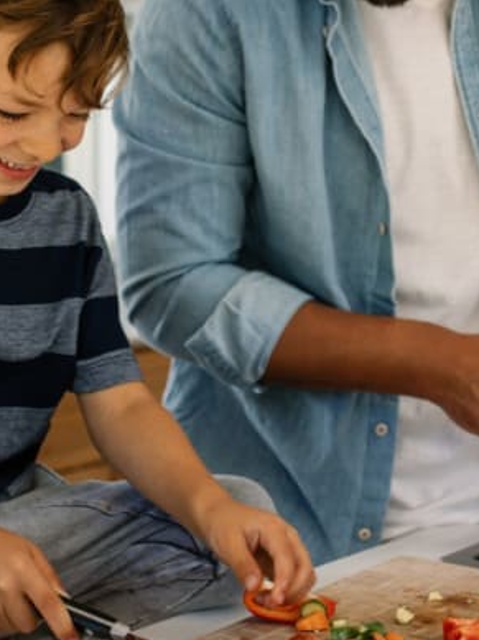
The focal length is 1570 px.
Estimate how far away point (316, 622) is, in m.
1.21
